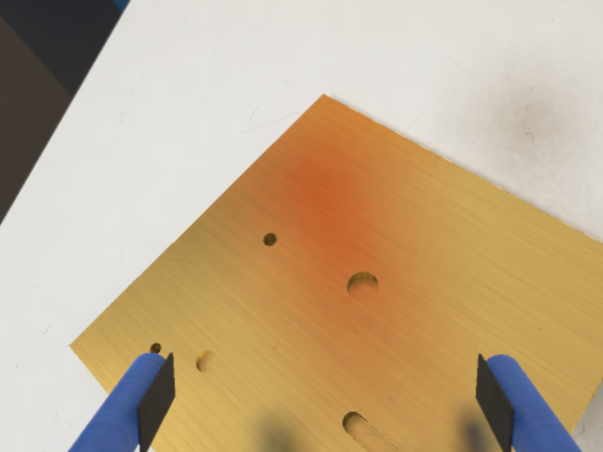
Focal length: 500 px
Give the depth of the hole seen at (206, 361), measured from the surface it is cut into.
4 millimetres

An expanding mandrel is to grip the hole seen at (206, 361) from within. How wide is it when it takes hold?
9 millimetres

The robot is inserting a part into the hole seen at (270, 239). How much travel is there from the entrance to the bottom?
9 millimetres

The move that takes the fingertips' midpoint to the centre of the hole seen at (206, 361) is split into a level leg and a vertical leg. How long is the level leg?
60 millimetres

